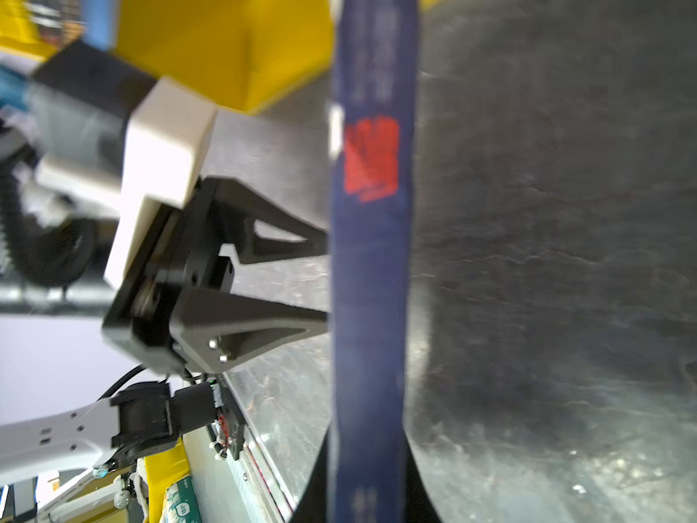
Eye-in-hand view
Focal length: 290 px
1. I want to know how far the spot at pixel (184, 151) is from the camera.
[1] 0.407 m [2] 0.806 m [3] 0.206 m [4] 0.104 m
[4] 0.104 m
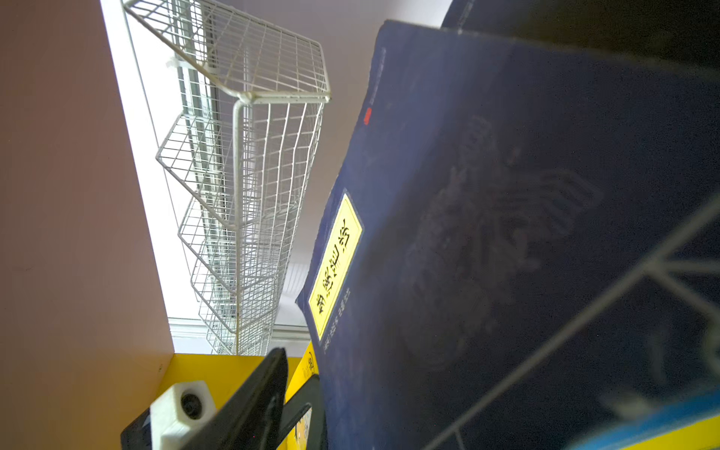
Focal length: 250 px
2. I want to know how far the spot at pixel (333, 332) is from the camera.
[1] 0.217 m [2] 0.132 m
[2] 0.132 m
